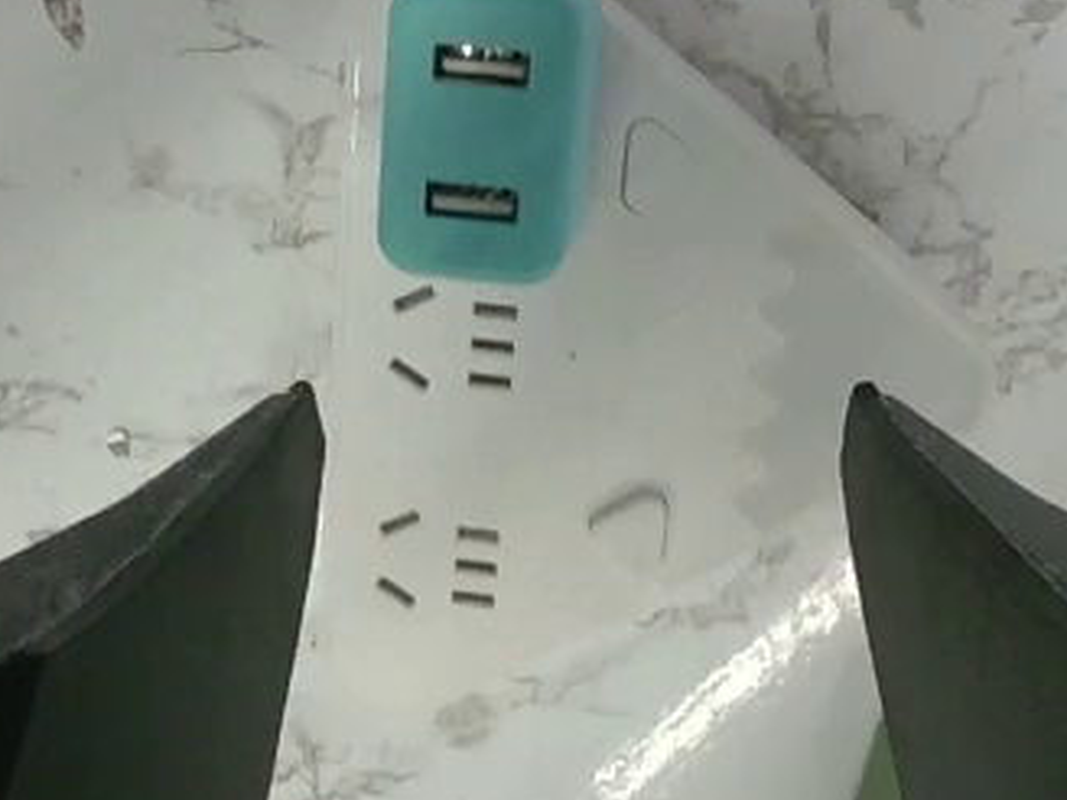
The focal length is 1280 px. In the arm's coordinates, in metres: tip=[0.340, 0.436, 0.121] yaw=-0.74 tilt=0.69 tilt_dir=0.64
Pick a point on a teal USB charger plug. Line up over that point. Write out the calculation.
Teal USB charger plug: at (489, 50)
Spot straight below the gripper: (518, 292)
Error right in the picture: about -0.007 m
Error up in the picture: about 0.042 m
Picture right, in the arm's axes = (cos(yaw), sin(yaw)) = (cos(-0.74), sin(-0.74)) = (0.738, -0.674)
Picture up, in the arm's axes = (-sin(yaw), cos(yaw)) = (0.674, 0.738)
Move = error right * picture right + error up * picture up = -0.007 * (0.738, -0.674) + 0.042 * (0.674, 0.738) = (0.023, 0.036) m
New position = tip + move = (0.340, 0.436) + (0.023, 0.036) = (0.363, 0.472) m
Distance to move = sqrt(0.023^2 + 0.036^2) = 0.043 m
Already lined up (within 0.02 m)? 0.043 >= 0.02, so no
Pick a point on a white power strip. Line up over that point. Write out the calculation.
White power strip: at (561, 447)
Spot straight below the gripper: (518, 292)
Error right in the picture: about 0.007 m
Error up in the picture: about -0.029 m
Picture right, in the arm's axes = (cos(yaw), sin(yaw)) = (cos(-0.74), sin(-0.74)) = (0.738, -0.674)
Picture up, in the arm's axes = (-sin(yaw), cos(yaw)) = (0.674, 0.738)
Move = error right * picture right + error up * picture up = 0.007 * (0.738, -0.674) + (-0.029) * (0.674, 0.738) = (-0.014, -0.026) m
New position = tip + move = (0.340, 0.436) + (-0.014, -0.026) = (0.326, 0.410) m
Distance to move = sqrt((-0.014)^2 + (-0.026)^2) = 0.030 m
Already lined up (within 0.02 m)? 0.030 >= 0.02, so no
